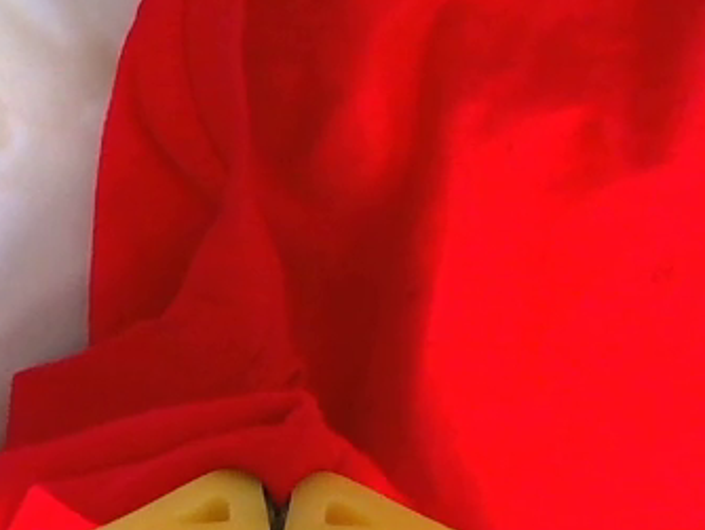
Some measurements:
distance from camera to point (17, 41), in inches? 6.0
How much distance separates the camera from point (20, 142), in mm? 157
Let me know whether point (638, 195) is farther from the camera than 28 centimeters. no
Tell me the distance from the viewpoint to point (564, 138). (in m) 0.171
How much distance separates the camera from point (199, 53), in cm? 15.0
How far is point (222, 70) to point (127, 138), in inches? 1.0
